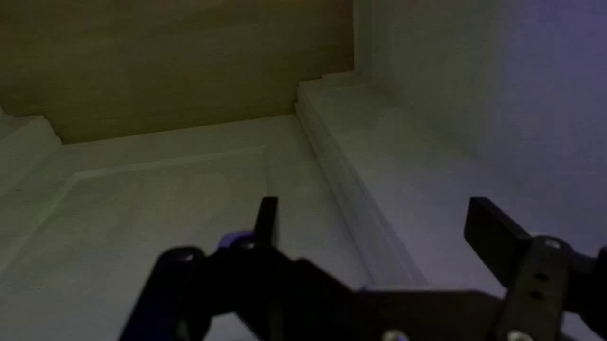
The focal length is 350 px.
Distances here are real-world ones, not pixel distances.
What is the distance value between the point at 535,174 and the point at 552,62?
15.3 centimetres

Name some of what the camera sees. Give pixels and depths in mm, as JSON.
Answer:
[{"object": "floor", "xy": [166, 70], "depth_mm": 1096}]

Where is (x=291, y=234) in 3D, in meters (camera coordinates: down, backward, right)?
(0.119, -0.649, -0.026)

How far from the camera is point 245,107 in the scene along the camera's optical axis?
1195mm

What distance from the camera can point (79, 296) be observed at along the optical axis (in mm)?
550

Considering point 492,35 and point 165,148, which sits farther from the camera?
point 165,148

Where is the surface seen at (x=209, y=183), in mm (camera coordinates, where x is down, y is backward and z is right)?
(30, -838, -233)

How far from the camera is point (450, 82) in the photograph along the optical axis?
68.2 cm

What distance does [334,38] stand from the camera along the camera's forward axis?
114.5 centimetres

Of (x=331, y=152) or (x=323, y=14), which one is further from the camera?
(x=323, y=14)

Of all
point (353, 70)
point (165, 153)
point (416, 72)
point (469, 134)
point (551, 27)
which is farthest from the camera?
point (353, 70)

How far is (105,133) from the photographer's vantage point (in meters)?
1.160

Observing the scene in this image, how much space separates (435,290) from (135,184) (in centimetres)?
89.0

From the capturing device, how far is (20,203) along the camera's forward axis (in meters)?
0.813

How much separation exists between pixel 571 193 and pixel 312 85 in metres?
0.811

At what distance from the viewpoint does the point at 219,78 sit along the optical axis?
1.134 meters

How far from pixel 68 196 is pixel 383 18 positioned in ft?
3.040

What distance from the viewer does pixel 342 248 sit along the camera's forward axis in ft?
1.930
